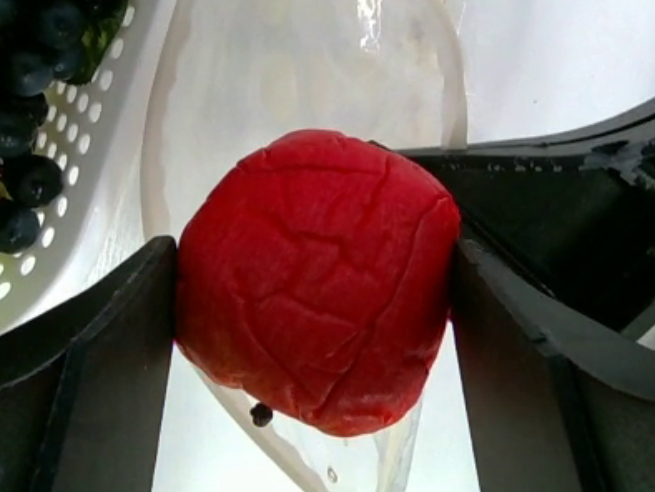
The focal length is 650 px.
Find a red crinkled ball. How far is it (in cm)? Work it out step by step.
Location: (316, 255)
Edge pixels: (265, 402), (370, 145)
Apparent size = sqrt((370 - 265)**2 + (402 - 145)**2) = 278 px
Actual size ~ 5.6 cm
Distance = focal length * actual size / apparent size = 650 * 5.6 / 278 = 13.1 cm
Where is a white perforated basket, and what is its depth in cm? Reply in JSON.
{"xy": [90, 135], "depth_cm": 22.1}
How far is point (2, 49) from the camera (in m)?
0.20
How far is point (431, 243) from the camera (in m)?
0.13
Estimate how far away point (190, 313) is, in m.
0.13
